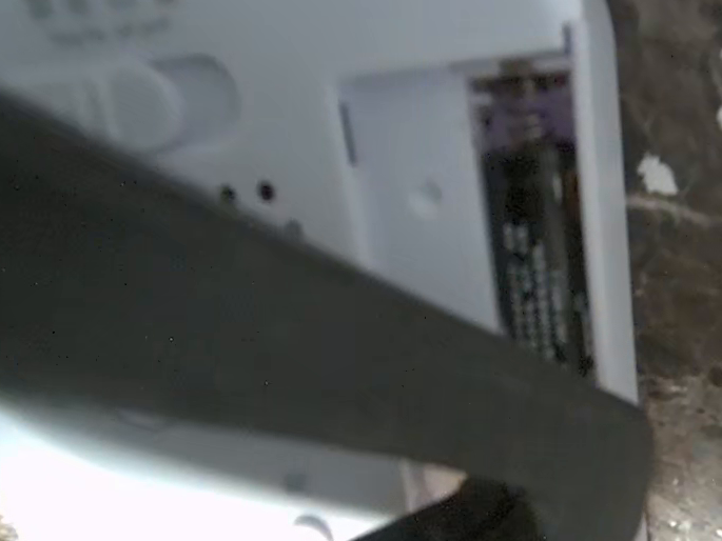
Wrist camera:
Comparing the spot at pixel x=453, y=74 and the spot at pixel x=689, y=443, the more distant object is the spot at pixel x=689, y=443.
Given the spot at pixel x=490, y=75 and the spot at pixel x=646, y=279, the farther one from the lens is the spot at pixel x=646, y=279.
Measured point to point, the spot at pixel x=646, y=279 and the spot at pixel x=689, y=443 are 2.8 cm apart.
